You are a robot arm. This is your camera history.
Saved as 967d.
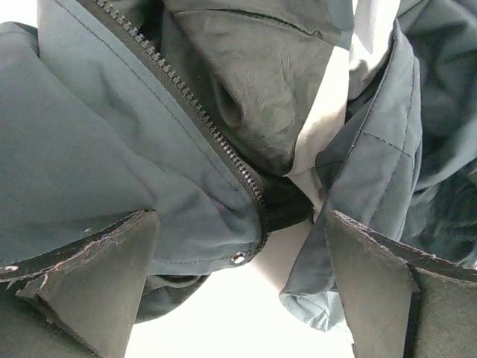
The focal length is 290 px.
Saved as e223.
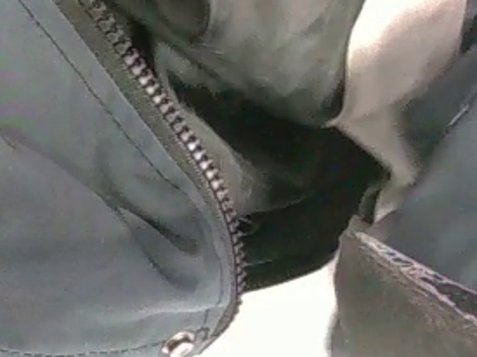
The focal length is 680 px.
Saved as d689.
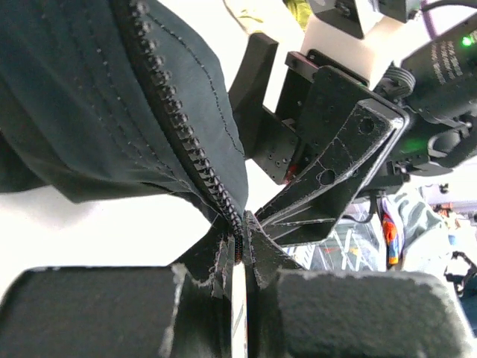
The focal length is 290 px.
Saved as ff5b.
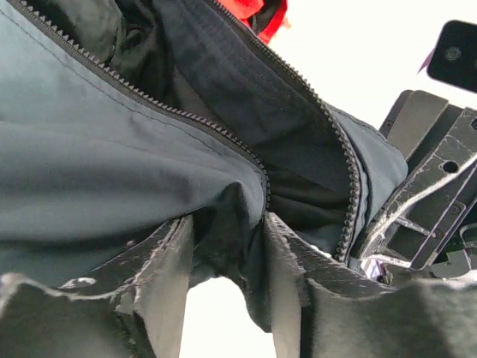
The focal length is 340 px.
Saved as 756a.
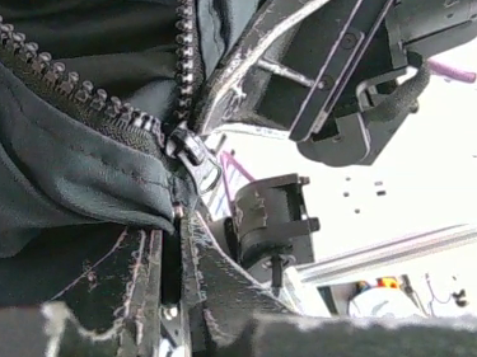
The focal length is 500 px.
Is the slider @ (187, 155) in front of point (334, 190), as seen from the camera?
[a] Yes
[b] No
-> a
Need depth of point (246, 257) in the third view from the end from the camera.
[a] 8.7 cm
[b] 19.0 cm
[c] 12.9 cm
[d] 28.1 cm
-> a
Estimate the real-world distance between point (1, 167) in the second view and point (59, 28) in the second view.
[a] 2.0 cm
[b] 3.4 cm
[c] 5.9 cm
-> b
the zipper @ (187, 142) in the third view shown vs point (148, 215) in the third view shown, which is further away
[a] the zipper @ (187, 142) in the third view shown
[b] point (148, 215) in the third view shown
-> b
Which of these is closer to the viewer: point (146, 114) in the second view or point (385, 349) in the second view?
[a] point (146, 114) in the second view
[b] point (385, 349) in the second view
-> b
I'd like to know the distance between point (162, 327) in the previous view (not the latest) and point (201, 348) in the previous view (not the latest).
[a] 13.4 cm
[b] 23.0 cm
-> b
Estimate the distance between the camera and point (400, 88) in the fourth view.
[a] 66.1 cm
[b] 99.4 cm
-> a
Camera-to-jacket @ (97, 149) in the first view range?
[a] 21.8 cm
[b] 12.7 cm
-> b
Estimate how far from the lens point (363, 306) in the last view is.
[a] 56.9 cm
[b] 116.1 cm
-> b
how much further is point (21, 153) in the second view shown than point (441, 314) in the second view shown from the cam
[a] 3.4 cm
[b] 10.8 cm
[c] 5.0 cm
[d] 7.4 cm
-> c
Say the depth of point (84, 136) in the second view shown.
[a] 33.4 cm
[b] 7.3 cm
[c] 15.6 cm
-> c
